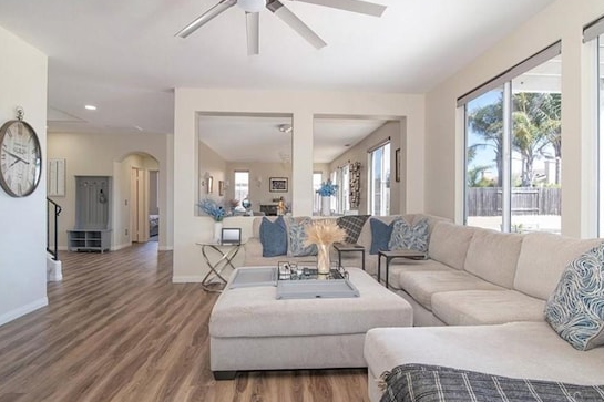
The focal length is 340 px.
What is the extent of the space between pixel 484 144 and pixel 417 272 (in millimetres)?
1751

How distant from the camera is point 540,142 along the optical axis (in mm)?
3047

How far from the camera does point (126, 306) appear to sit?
142 inches

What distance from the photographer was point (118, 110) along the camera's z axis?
5.78 meters

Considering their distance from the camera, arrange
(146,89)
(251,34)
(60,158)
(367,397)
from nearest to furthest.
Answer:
(367,397)
(251,34)
(146,89)
(60,158)

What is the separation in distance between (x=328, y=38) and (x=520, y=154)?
2146 mm

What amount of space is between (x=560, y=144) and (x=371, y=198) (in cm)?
517

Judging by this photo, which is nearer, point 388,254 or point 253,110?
point 388,254

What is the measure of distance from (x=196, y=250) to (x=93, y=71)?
8.46 ft

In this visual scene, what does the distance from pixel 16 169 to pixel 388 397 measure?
3.74 meters

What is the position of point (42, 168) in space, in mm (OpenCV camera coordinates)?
(-2751, -340, 3563)

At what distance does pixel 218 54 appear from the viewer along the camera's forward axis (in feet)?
11.8

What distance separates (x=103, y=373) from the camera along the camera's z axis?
2.18 meters

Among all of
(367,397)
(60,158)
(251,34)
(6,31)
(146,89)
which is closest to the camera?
(367,397)

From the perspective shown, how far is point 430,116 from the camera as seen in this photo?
487 cm

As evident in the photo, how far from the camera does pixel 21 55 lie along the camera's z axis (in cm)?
329

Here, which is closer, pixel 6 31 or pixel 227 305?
pixel 227 305

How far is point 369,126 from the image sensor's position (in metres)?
6.86

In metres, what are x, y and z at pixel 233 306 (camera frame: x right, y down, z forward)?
(-0.44, 0.67, 2.13)

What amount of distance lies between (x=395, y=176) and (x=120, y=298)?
4.39 metres

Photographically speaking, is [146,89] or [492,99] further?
[146,89]

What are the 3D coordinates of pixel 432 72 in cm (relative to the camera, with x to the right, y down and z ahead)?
(158, -155, 412)

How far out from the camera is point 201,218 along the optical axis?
187 inches
